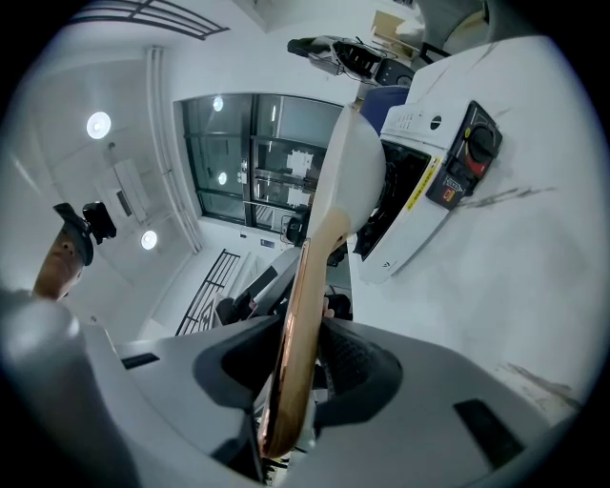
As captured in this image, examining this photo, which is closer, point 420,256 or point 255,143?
point 420,256

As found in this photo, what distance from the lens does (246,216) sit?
4086mm

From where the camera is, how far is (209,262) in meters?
4.530

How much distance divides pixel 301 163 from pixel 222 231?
321.4 centimetres

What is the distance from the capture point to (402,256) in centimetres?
21.5

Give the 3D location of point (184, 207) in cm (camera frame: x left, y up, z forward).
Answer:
(356.7, 118.9, 360.7)

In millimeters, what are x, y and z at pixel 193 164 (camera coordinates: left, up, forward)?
(2977, 2272, 3125)

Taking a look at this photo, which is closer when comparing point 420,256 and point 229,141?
point 420,256

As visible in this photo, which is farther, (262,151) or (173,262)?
(173,262)

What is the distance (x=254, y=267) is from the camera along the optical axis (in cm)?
490.7

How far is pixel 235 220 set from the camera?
4.379m

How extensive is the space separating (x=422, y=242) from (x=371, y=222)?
0.328ft

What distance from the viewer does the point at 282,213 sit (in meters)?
3.903

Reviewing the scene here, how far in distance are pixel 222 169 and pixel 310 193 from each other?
7.784ft

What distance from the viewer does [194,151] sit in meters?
2.838

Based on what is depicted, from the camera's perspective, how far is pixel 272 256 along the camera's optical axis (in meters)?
4.807

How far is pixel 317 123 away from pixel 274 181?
1586 millimetres
